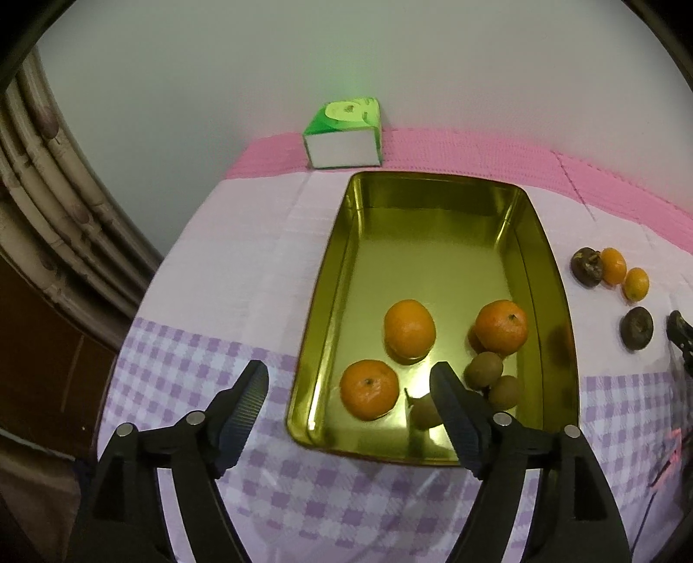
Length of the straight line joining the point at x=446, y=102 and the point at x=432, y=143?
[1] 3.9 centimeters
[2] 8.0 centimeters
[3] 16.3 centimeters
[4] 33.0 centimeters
[2]
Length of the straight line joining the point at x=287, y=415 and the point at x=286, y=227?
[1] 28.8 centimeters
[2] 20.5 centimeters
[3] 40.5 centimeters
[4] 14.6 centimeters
[2]
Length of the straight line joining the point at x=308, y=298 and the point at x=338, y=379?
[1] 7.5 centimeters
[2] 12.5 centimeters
[1]
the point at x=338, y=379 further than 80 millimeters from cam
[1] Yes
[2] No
[1]
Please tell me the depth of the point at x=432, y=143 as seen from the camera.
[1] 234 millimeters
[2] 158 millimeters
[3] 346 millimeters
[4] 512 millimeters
[3]
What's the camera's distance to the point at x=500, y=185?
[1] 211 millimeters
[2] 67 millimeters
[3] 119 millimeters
[1]
